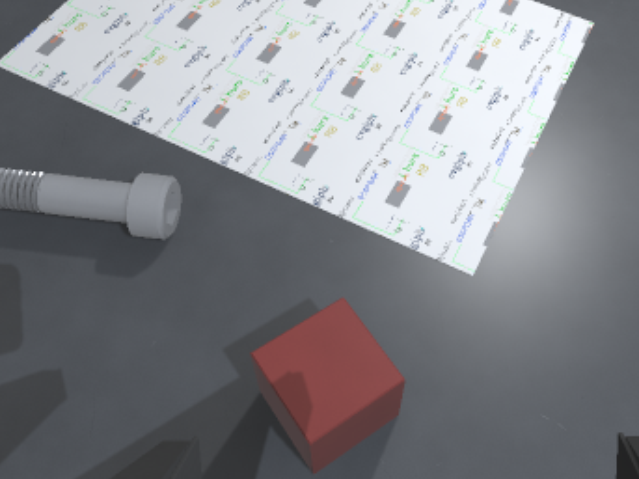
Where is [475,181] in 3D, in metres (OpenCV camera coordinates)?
(0.085, -0.031, 0.394)

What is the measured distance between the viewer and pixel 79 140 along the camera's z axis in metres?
0.415

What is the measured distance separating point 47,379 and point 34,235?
0.077 metres

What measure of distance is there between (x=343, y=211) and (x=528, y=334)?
0.370 ft

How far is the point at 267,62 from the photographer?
443 mm

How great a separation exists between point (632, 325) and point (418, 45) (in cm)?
21.2

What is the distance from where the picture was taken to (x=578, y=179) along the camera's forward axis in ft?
1.290

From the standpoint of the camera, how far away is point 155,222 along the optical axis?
359 mm

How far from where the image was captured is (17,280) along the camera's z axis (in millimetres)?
372

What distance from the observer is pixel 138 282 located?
0.369 meters

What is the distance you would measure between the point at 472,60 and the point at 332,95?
0.090 m

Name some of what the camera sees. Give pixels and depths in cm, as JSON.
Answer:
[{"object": "block", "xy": [328, 383], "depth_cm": 29.3}, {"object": "bolt", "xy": [51, 192], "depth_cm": 36.8}]

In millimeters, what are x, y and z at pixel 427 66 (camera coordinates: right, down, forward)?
(65, -105, 439)

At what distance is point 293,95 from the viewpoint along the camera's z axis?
429 millimetres

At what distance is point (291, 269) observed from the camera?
0.370m
